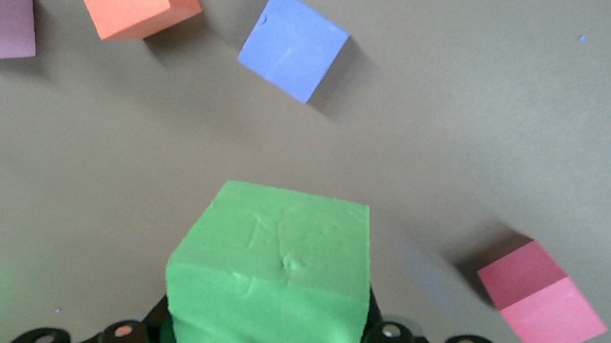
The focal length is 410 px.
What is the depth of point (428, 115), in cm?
34.8
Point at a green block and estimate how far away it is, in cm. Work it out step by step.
Pixel: (269, 283)
Edge pixels: (168, 289), (369, 289)
Apparent size = 369 - 168 = 201 px
Real size ≈ 5.9 cm
Depth = focal length * real size / apparent size = 410 * 5.9 / 201 = 12.0 cm
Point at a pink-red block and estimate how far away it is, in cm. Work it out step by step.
Pixel: (538, 299)
Edge pixels: (510, 325), (571, 279)
Apparent size = sqrt((571 - 510)^2 + (325 - 279)^2) = 76 px
Real size ≈ 5.9 cm
Depth = focal length * real size / apparent size = 410 * 5.9 / 76 = 31.8 cm
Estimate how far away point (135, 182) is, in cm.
40.2
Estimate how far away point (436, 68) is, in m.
0.336
